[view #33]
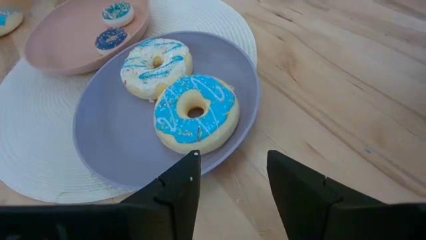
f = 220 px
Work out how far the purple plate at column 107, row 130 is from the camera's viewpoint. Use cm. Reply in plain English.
The camera is 23.4 cm from the purple plate at column 107, row 130.
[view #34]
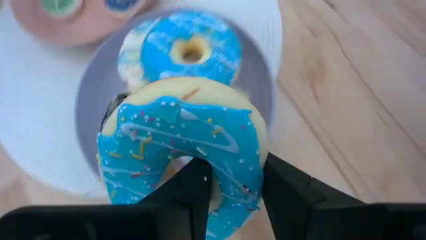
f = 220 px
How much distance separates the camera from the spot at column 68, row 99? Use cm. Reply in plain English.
It's about 25.1 cm away.
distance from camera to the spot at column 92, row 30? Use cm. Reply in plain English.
Approximately 25.5 cm.
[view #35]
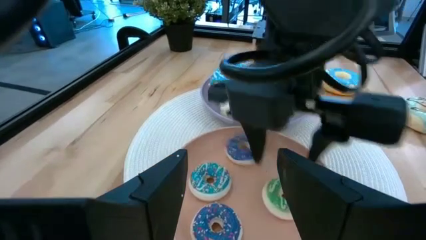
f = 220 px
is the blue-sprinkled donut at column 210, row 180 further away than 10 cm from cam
Yep
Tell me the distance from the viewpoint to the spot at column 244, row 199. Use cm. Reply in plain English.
I'd say 24.2 cm.
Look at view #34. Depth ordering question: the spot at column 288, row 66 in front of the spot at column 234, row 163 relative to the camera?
Nope
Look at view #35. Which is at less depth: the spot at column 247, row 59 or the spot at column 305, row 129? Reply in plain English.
The spot at column 247, row 59 is nearer the lens.
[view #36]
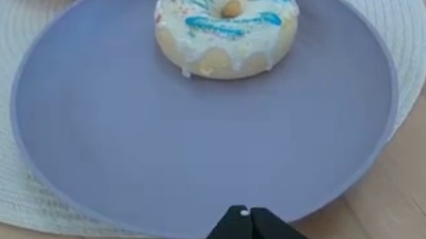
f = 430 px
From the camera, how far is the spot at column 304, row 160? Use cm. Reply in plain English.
That's 20.6 cm.
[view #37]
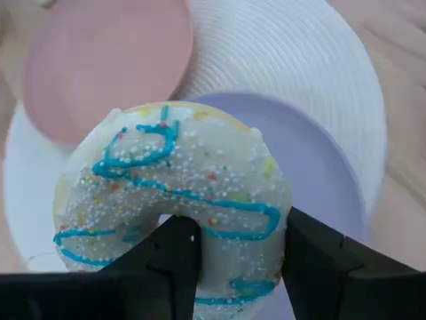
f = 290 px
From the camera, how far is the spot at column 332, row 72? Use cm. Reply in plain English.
The spot at column 332, row 72 sits about 23.2 cm away.
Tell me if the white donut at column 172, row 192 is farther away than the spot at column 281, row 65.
Nope
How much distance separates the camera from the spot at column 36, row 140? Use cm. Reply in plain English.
The depth is 30.2 cm.
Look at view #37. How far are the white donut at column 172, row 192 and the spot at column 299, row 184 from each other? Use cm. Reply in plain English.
The distance is about 15.1 cm.
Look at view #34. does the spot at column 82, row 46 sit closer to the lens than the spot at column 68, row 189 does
Nope
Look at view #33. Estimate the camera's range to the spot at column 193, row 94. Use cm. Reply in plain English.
Roughly 20.9 cm.
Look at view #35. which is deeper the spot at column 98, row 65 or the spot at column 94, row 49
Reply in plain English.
I think the spot at column 94, row 49.
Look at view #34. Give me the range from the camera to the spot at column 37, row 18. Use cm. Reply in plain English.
Around 26.8 cm.
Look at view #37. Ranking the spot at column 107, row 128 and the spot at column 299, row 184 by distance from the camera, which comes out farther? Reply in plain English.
I'd go with the spot at column 299, row 184.
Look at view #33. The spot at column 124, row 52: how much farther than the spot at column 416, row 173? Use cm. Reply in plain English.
10.0 cm farther.
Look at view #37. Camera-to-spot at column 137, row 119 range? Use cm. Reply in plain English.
Depth: 8.1 cm.
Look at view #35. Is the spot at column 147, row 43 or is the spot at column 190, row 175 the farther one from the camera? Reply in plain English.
The spot at column 147, row 43 is deeper.
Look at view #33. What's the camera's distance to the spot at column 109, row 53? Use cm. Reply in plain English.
That's 27.3 cm.
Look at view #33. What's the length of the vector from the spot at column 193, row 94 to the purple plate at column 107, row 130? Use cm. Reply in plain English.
Around 10.5 cm.
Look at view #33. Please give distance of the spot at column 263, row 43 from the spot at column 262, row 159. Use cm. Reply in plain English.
Approximately 15.6 cm.
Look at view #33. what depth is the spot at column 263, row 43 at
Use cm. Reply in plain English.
That's 27.6 cm.
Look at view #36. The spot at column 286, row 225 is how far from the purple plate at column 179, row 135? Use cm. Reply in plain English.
Estimated: 13.3 cm.
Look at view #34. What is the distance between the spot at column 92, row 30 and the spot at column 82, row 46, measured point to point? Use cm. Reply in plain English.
It comes to 2.5 cm.
